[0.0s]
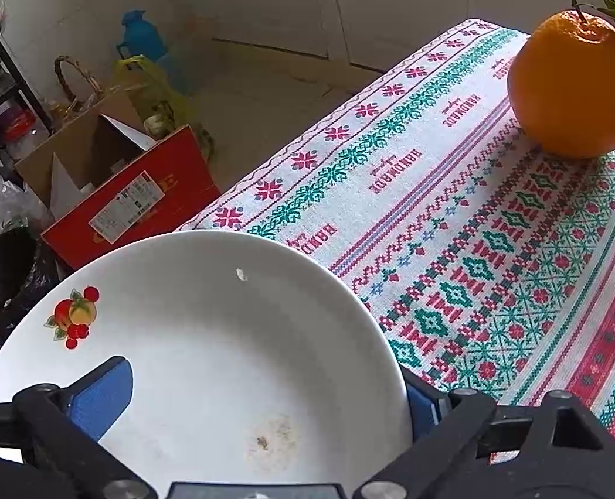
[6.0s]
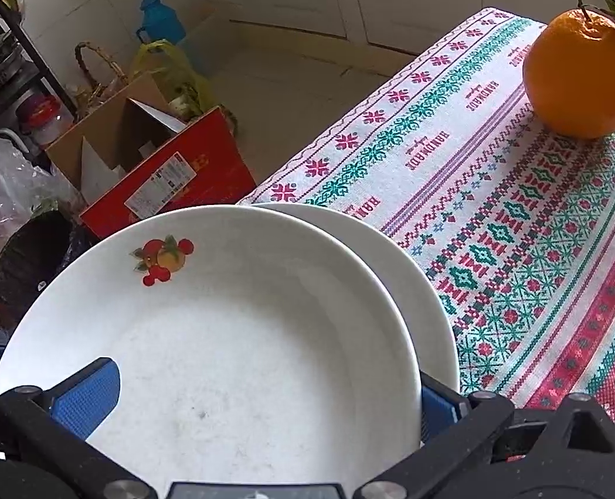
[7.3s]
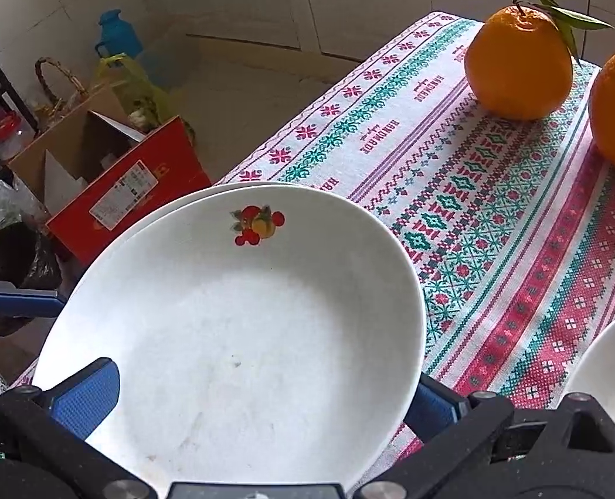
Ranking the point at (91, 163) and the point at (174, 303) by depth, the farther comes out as the point at (91, 163).
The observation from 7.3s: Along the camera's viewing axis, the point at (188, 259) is 7.6 inches out.
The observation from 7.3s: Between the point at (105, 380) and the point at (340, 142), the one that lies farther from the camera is the point at (340, 142).
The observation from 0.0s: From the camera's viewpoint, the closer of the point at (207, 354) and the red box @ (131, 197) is the point at (207, 354).
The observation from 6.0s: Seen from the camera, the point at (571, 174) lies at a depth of 9.0 inches.
